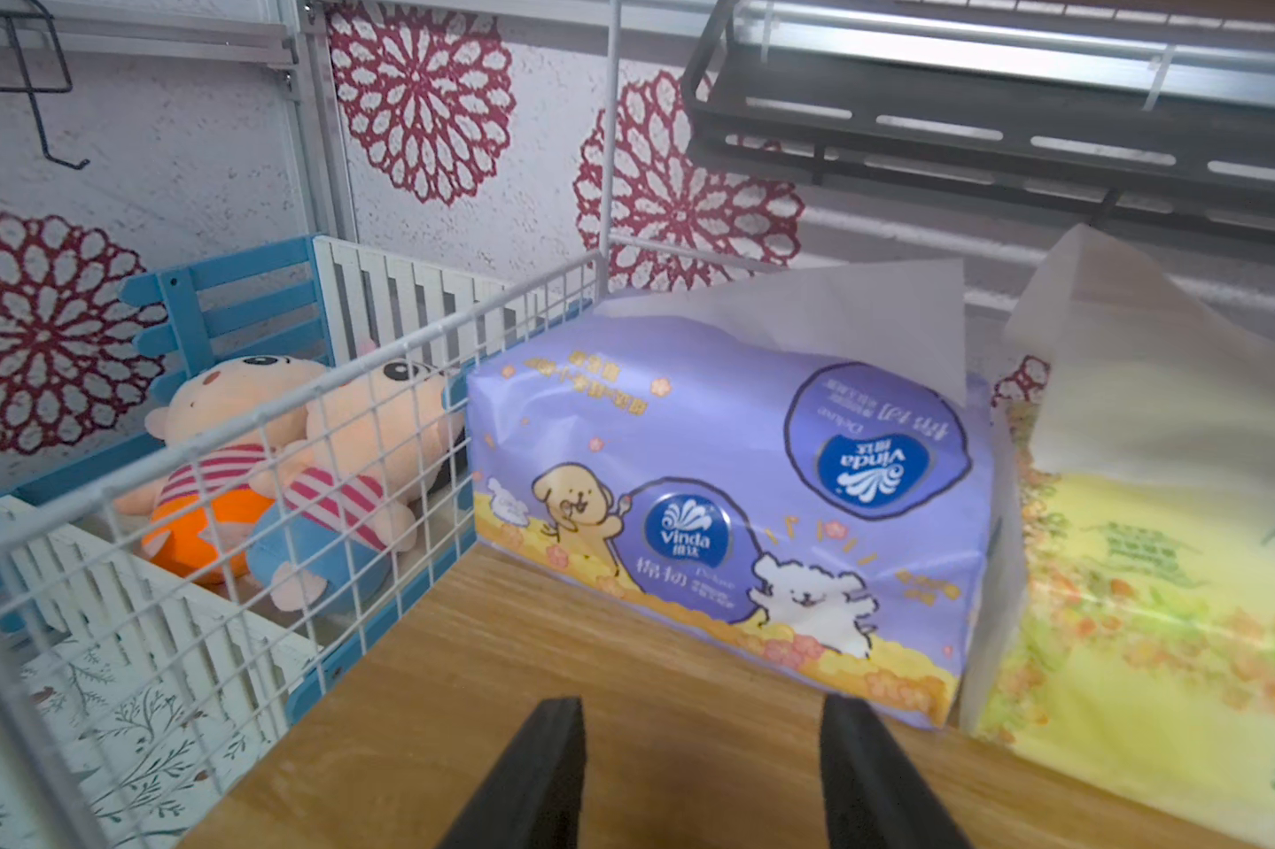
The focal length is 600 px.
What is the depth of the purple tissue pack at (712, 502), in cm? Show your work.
True size ≈ 13.9 cm
Edge pixels: (470, 452), (985, 559)
Size in pixels = √((985 − 470)² + (559 − 452)²) = 526 px
Distance from the camera = focal length × true size / size in pixels = 600 × 13.9 / 526 = 15.9 cm
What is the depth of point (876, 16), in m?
0.39
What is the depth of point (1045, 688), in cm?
12.4
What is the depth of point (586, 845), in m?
0.12
